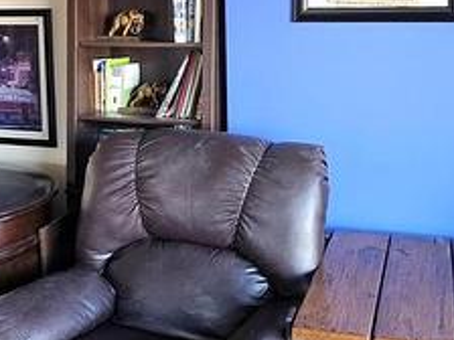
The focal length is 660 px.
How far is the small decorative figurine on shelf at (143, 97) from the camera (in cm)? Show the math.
Edges: (118, 111), (167, 84)
Physical size: about 23.5 cm
Size in the image = sqrt((167 - 118)^2 + (111 - 84)^2) = 56 px
Depth = focal length * physical size / size in the image = 660 * 23.5 / 56 = 277.0 cm
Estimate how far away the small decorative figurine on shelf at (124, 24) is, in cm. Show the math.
Edges: (109, 23), (145, 23)
Physical size: about 15.0 cm
Size in the image = 145 - 109 = 36 px
Depth = focal length * physical size / size in the image = 660 * 15.0 / 36 = 275.0 cm
